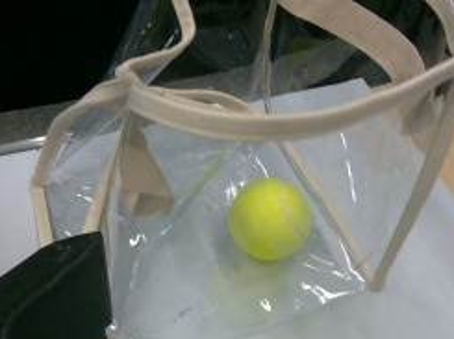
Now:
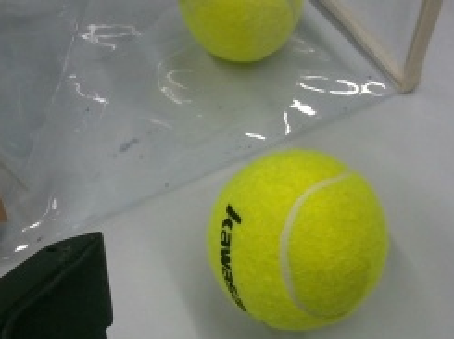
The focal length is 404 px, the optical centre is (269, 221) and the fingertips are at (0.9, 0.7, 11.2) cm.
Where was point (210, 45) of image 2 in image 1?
[245, 247]
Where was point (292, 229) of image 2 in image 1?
out of view
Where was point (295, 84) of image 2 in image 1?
[300, 279]
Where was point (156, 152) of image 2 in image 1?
[202, 320]
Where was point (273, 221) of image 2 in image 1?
out of view
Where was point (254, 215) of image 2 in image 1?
out of view
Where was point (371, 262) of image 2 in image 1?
out of view
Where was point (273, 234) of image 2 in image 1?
out of view
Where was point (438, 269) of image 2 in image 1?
out of view
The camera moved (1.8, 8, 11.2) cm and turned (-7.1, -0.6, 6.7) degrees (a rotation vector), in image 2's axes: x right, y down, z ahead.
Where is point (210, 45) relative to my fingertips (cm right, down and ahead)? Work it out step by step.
Same point in image 1: (245, 247)
Lens distortion: small
With the camera's turn undone = (245, 247) rotated by (7.1, 0.6, -6.7) degrees = (250, 199)
Parallax in y = 199 - 45 = 154 px
Pixels from centre = 199 - 221 = -22 px
Depth = (focal length × move down - pixels from centre × move ahead) / parallax = (404 × 8 - (-22) × 11.2) / 154 = (3232 - (-246.4)) / 154 = 3478.4 / 154 = 22.6 cm
Right of the camera = (x - centre x) × depth / focal length = (210 - 269) × 22.6 / 404 = -3.3 cm
Down from the camera = (y - centre y) × depth / focal length = (45 - 221) × 22.6 / 404 = -9.8 cm
Offset = (right, down, depth) - fingertips = (-3.3, -9.8, 22.6) - (0.9, 0.7, 11.2) = (-4.2, -10.5, 11.4) cm
Between the fingers? no
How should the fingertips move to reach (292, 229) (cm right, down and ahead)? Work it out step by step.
Same point in image 1: out of view, so can't triangulate
Estimated depth ≈ 12.2 cm
Right of the camera = (x - centre x) × depth / focal length = (292 - 269) × 12.2 / 404 = 0.7 cm
Down from the camera = (y - centre y) × depth / focal length = (229 - 221) × 12.2 / 404 = 0.2 cm
Offset = (right, down, depth) - fingertips = (0.7, 0.2, 12.2) - (0.9, 0.7, 11.2) = (-0.2, -0.5, 1.0) cm
Between the fingers? maybe
